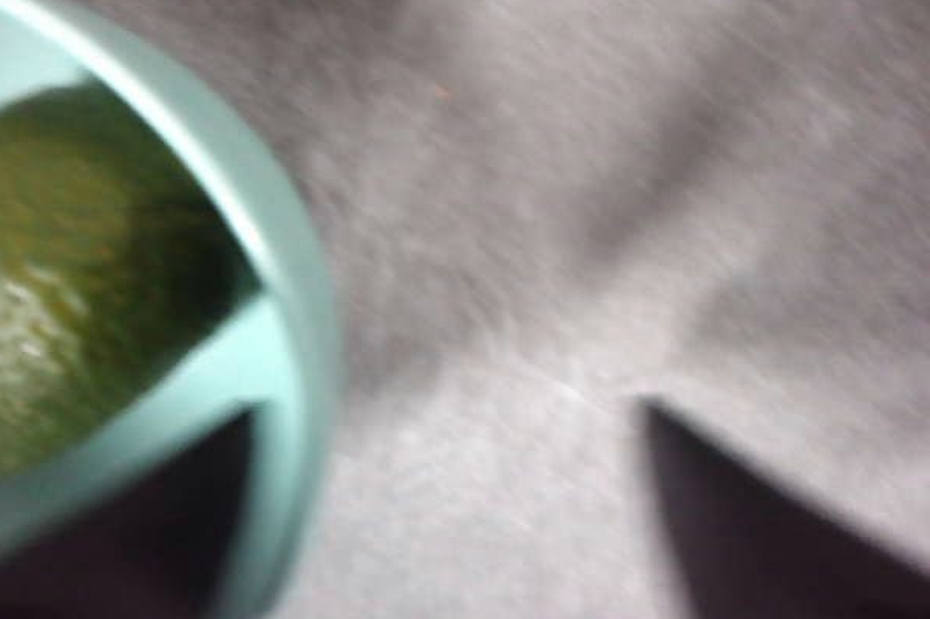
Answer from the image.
Query: What lateral offset do the fingertips have to make up to be aligned with the avocado?
Result: 0.049 meters to the left
Query: Which way is the teal bowl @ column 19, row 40 from the gripper, left or right?
Result: left
Query: the depth at the avocado?
Result: 0.095 meters
Query: Before grasping, in my camera's picture, do I need to go up or down to point straight at the teal bowl?
Result: up
Query: Along the tool's pointing axis, how far past the tip is the teal bowl?
Result: 0.017 meters
Query: Determine the vertical component, in the gripper camera image, of the avocado's offset from the gripper's pointing line.
Result: 0.036 meters up
